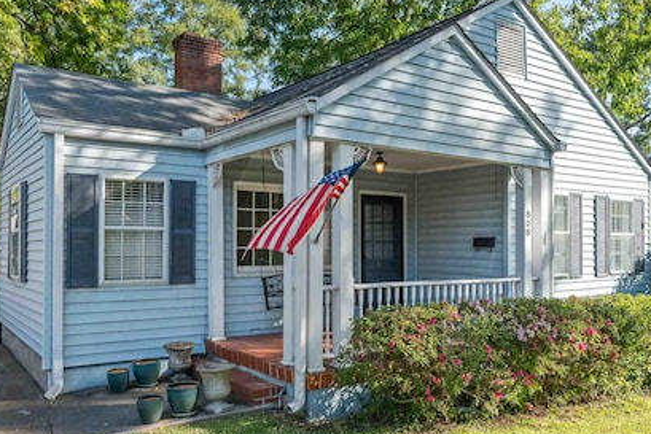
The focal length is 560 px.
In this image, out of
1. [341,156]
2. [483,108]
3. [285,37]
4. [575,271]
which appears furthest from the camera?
[285,37]

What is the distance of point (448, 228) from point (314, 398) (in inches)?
197

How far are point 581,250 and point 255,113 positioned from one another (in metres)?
6.88

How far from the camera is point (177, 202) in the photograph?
7746 mm

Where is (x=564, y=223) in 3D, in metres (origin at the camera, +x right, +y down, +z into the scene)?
(4.46, 0.12, 10.42)

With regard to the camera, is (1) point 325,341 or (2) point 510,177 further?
(2) point 510,177

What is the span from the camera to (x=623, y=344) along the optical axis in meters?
6.88

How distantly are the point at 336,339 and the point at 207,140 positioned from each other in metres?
3.49

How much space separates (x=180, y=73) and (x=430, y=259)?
6.25 meters

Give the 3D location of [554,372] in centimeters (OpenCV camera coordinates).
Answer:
(259, 176, 624)

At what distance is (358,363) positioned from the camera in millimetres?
5460

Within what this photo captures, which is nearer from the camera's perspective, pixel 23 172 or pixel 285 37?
pixel 23 172

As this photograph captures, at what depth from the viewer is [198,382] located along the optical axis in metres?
6.82

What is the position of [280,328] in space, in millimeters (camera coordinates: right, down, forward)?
(-682, 1715, 8571)

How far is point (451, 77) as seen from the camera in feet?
23.7

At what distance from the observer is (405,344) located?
17.7 ft

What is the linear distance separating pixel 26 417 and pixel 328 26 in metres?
15.0

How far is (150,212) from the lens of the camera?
302 inches

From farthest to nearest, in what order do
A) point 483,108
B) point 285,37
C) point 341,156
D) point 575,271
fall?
1. point 285,37
2. point 575,271
3. point 483,108
4. point 341,156

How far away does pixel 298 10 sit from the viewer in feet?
59.3

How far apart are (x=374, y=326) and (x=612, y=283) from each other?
770 cm

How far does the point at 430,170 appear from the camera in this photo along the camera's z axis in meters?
9.98

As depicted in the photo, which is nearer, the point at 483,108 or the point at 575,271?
the point at 483,108
